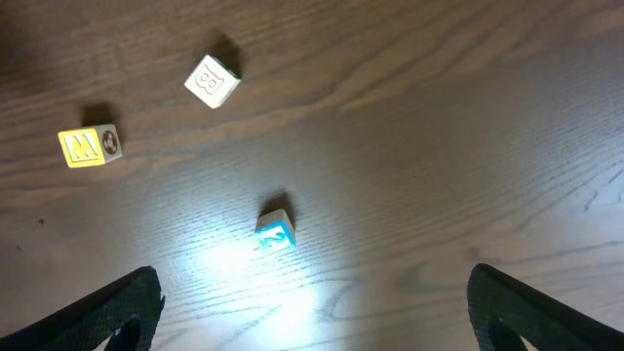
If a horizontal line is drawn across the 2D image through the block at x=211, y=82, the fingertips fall below it.
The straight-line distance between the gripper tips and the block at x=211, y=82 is 20.2 cm.
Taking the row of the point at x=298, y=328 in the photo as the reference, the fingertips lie above it.
